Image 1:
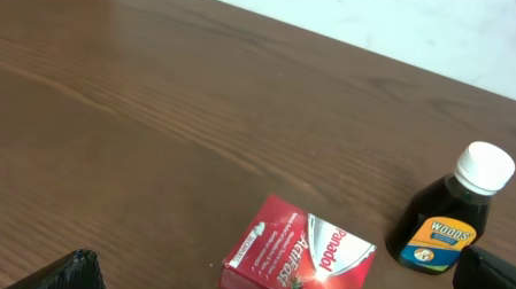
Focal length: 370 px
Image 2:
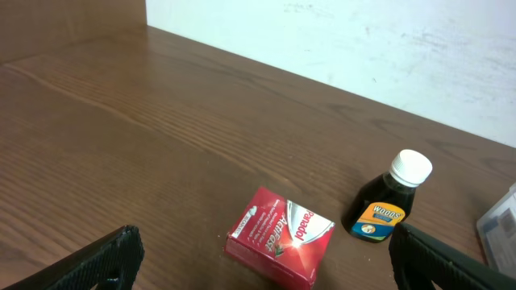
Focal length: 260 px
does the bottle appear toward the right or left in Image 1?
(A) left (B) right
B
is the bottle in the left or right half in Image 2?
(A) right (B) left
A
